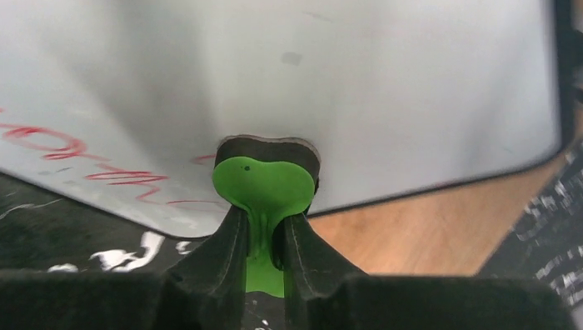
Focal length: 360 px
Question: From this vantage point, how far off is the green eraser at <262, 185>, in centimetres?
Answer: 12.1 cm

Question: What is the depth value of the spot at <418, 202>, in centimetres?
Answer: 29.2 cm

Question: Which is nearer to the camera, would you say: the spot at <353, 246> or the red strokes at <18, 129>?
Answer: the red strokes at <18, 129>

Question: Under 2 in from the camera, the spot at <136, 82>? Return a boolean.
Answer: false

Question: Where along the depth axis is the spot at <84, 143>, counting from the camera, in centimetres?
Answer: 13.8 cm

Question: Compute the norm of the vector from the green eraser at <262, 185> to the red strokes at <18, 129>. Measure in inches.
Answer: 3.8 in

